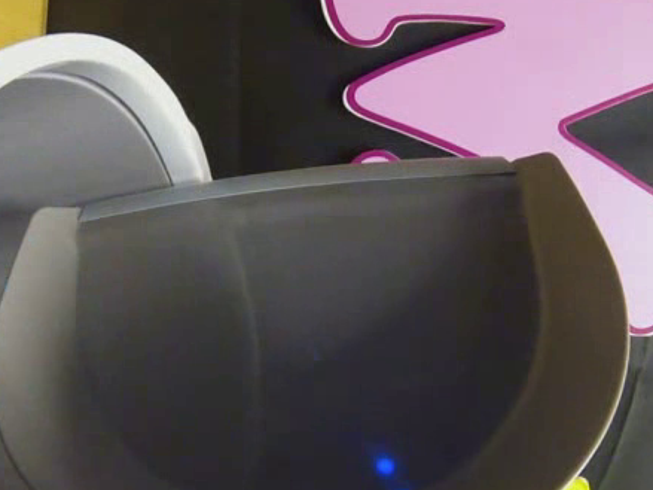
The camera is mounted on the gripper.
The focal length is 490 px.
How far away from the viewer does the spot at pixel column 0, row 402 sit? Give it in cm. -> 11.1
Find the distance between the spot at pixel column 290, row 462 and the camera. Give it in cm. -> 13.9
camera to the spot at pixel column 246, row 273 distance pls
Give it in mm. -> 168
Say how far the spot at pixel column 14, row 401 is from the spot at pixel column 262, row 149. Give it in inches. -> 11.6
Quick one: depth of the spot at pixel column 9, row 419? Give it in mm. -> 110
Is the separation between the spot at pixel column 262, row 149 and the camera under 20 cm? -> No
